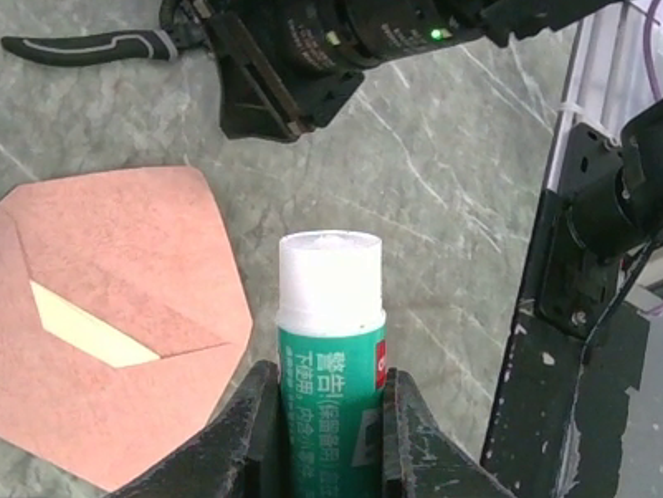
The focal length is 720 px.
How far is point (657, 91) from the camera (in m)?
0.70
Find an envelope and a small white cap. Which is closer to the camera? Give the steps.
Envelope: at (68, 341), depth: about 40.0 cm
Small white cap: at (331, 260), depth: about 11.4 cm
Depths: 11.4 < 40.0
Answer: small white cap
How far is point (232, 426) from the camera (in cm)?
10.6
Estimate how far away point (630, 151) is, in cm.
51.2
